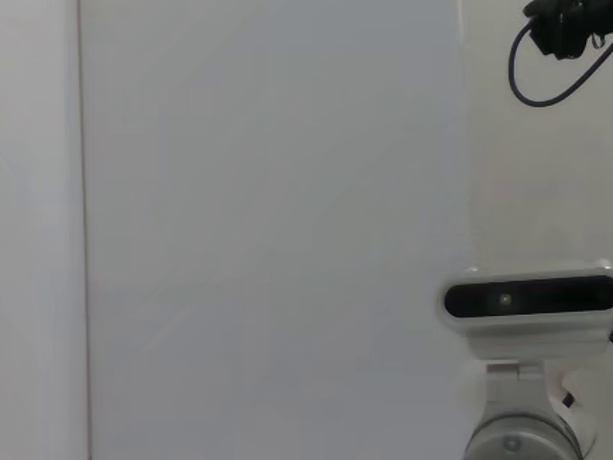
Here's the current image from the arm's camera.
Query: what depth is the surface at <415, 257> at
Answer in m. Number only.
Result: 0.739
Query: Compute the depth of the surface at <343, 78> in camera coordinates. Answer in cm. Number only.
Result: 76.0
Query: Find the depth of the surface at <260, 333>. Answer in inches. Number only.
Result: 29.7
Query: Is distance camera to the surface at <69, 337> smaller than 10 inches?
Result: No.
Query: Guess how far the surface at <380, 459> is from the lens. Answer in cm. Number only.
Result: 73.8
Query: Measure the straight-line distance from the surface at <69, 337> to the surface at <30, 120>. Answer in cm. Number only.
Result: 19.1
